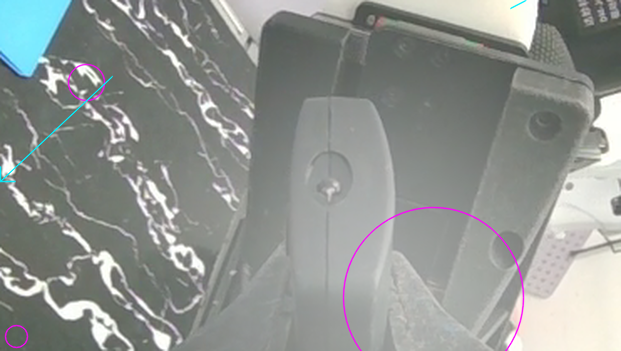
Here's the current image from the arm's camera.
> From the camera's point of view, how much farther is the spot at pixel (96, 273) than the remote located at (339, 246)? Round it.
Approximately 44 cm.
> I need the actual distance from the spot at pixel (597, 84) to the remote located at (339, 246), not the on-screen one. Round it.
Looks like 20 cm.
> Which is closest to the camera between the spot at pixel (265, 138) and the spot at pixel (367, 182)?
Pretty sure it's the spot at pixel (367, 182).
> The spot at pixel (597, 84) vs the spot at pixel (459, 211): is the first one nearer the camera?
no
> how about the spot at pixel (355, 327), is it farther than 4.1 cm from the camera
yes
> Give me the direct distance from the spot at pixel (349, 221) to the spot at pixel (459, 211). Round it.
They're about 12 cm apart.
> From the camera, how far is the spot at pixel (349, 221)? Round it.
It's roughly 9 cm from the lens.
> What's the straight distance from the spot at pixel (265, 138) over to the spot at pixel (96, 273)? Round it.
That's roughly 37 cm.
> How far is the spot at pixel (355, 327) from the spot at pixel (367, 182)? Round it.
2 cm
